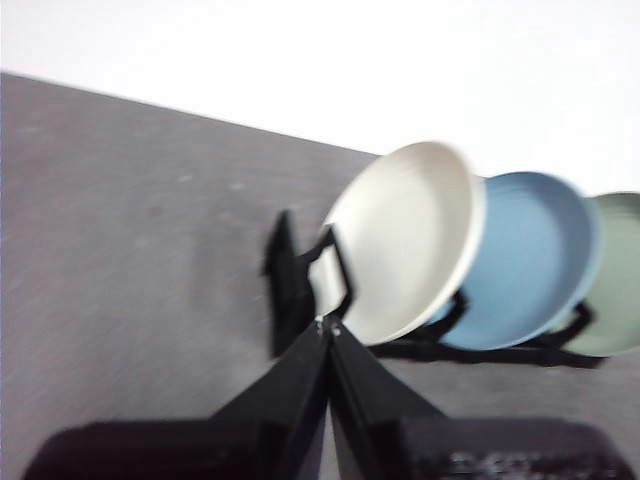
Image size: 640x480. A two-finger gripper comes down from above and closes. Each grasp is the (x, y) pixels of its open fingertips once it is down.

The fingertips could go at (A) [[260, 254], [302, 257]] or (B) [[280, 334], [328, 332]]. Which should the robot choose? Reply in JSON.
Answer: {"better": "A", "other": "slips"}

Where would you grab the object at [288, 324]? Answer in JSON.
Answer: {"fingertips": [[253, 262], [308, 266]]}

